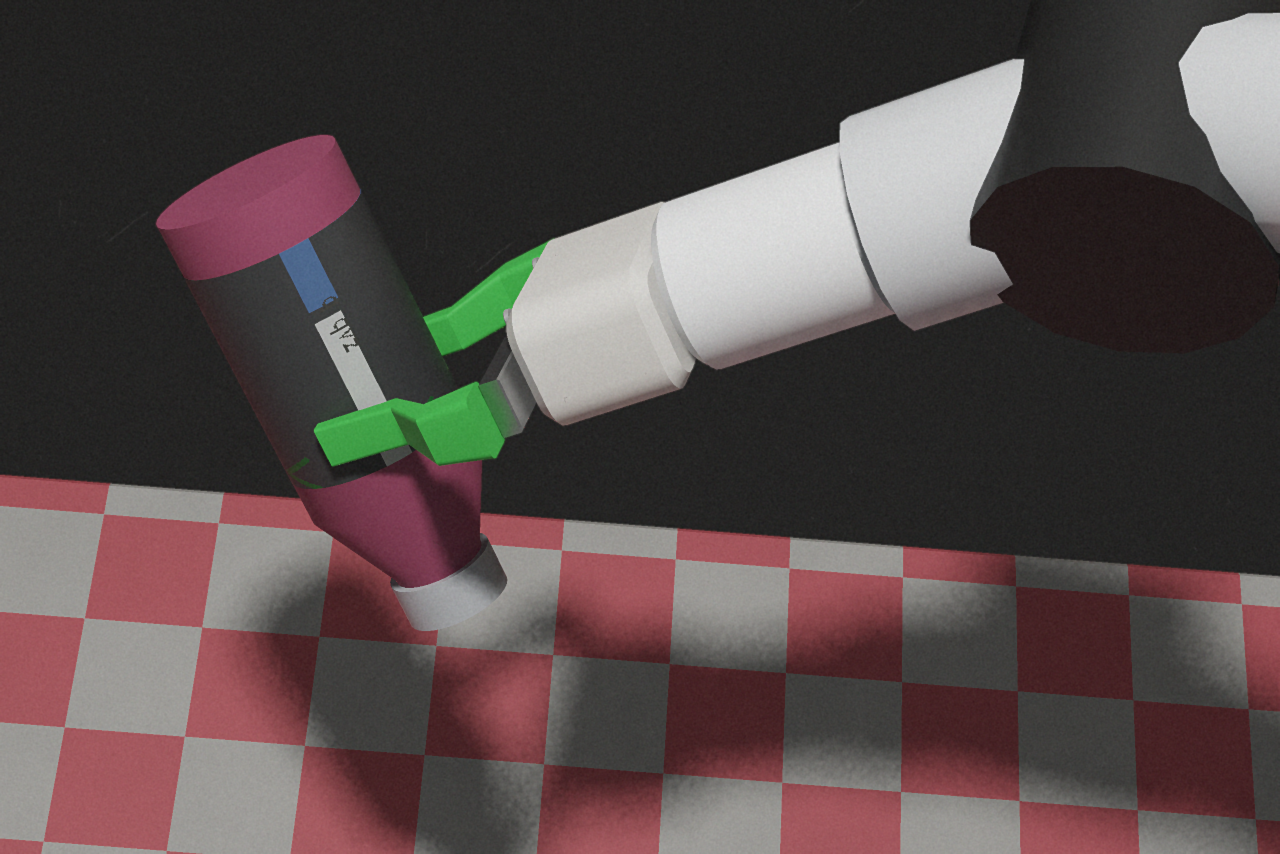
Seen from the camera, the bottle at (333,356) lies at a depth of 648 mm.
The depth at the point at (664,262) is 625 mm.
Comparing the point at (387,157) with the point at (1146,823), the nearer to the camera is the point at (1146,823).
Looking through the camera, the point at (212,295) is about 646 mm away.
Measured in 3D, the distance from the point at (671,465) to the point at (387,157) is 374 mm.
The range from the camera to the point at (671,465) is 1987 mm.
The point at (484,410) has a depth from the camera of 622 mm.
The point at (911,211) appears at a camera distance of 598 mm.
